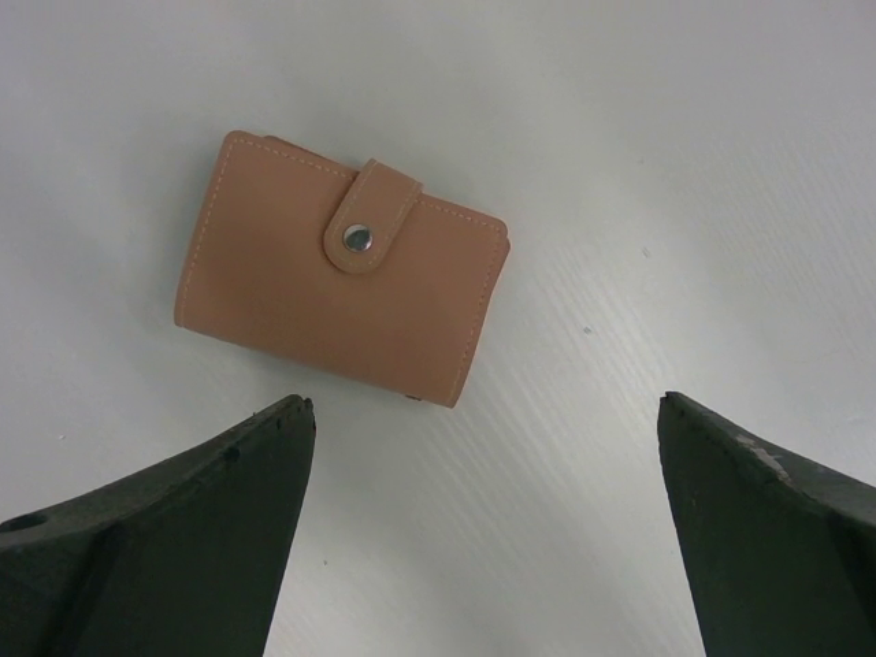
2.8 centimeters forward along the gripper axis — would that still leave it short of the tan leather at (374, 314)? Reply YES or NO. YES
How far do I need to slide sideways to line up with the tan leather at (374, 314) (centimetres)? 4.0 centimeters left or so.
